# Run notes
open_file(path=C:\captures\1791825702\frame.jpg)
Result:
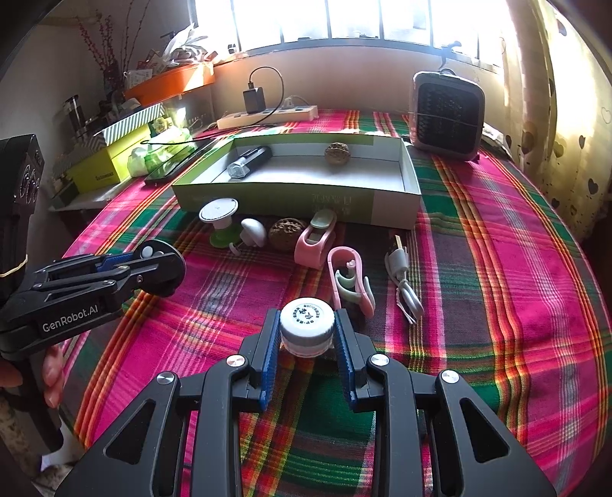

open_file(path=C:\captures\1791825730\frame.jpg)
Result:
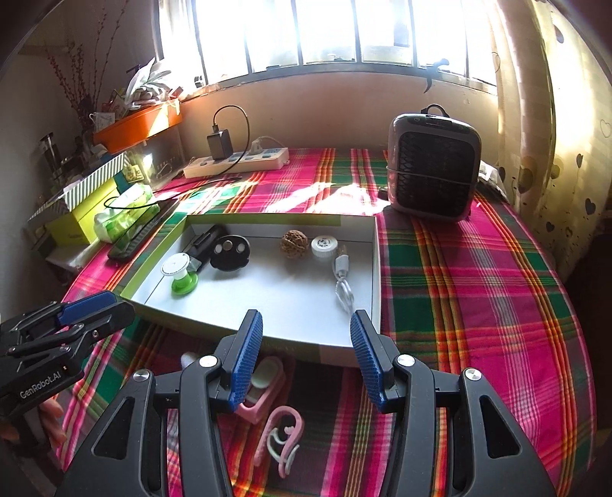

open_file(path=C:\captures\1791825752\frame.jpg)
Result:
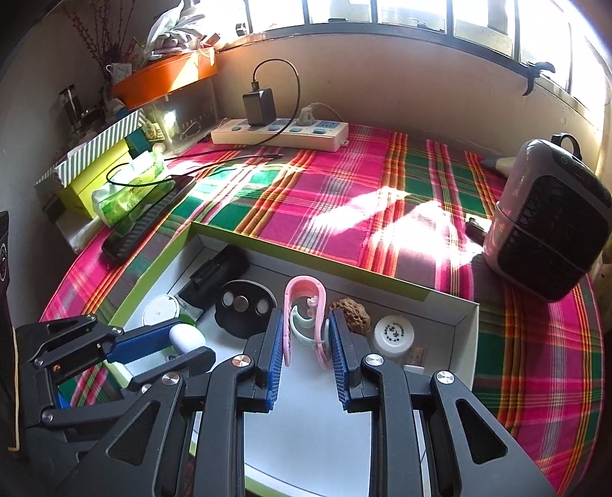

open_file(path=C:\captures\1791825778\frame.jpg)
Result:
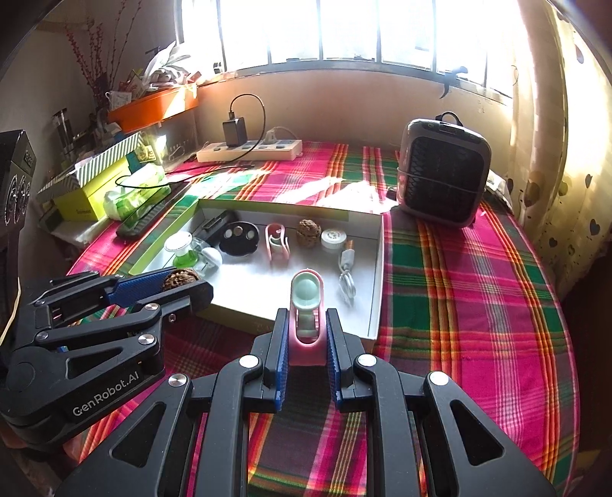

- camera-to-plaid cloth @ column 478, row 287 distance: 20 centimetres.
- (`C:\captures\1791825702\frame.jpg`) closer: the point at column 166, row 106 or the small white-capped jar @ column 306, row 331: The small white-capped jar @ column 306, row 331.
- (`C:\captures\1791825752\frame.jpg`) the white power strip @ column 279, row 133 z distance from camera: 34 centimetres.
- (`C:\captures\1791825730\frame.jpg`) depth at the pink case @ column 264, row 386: 13 centimetres.
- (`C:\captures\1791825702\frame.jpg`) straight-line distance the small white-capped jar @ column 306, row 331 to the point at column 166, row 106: 69 centimetres.
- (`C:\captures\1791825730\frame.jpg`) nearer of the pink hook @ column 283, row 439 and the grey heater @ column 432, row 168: The pink hook.
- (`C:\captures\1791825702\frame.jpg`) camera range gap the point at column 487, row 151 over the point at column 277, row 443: 25 centimetres.
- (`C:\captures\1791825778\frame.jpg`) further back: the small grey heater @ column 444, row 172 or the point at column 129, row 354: The small grey heater @ column 444, row 172.
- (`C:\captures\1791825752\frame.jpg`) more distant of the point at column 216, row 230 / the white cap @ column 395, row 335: The point at column 216, row 230.
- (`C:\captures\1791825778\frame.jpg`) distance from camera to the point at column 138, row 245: 29 centimetres.
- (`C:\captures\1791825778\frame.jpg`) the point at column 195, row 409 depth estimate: 6 centimetres.
